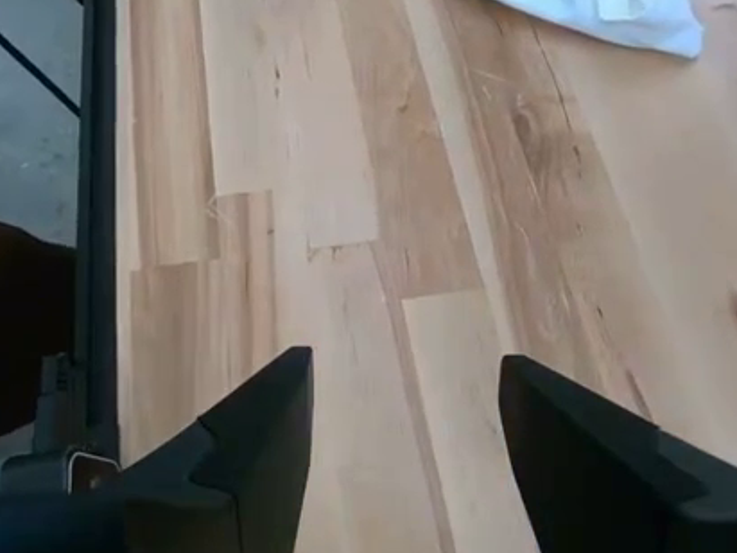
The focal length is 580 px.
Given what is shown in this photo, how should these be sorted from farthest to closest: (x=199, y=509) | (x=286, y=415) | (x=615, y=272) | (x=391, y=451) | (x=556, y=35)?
(x=556, y=35) → (x=615, y=272) → (x=391, y=451) → (x=286, y=415) → (x=199, y=509)

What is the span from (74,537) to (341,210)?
0.283 meters

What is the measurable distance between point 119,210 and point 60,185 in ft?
3.049

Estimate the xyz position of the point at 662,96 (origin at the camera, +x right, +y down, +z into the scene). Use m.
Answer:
(0.179, -0.110, 0.357)

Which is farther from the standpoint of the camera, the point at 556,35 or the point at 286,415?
the point at 556,35

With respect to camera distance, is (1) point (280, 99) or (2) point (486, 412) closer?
(2) point (486, 412)

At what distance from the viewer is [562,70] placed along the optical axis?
0.361 m

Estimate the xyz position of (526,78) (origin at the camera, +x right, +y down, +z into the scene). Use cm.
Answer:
(9.7, -12.2, 35.7)

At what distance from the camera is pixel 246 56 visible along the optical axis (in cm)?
35.3

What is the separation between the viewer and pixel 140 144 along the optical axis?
12.72 inches

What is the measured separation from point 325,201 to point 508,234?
0.327 ft

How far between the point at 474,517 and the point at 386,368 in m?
0.076

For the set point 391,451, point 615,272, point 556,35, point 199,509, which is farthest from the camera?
point 556,35

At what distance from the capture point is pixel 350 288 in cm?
29.5

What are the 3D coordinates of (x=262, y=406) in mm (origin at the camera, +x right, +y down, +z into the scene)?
(-15, 18, 79)

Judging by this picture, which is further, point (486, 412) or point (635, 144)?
point (635, 144)

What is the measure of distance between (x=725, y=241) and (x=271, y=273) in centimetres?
24.5

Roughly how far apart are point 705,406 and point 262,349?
214mm

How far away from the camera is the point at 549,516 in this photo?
8.6 centimetres

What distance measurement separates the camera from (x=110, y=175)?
12.38 inches

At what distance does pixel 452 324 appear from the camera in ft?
0.951

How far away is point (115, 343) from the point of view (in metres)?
0.277

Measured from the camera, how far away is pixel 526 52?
366mm
